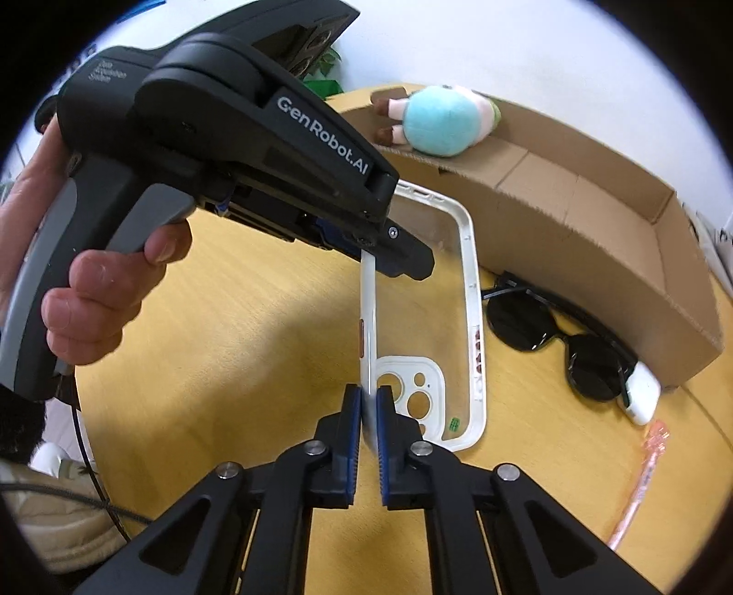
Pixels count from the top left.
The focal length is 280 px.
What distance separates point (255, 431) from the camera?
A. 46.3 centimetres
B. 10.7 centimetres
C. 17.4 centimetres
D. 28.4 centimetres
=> C
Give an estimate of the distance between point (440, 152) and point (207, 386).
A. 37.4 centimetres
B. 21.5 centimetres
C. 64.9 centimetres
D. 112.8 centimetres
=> A
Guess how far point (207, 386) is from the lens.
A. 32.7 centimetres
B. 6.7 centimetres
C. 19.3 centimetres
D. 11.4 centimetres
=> C
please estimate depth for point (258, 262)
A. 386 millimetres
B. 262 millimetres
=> B
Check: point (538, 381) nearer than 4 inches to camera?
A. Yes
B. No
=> B
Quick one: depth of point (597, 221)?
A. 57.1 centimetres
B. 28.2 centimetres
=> B
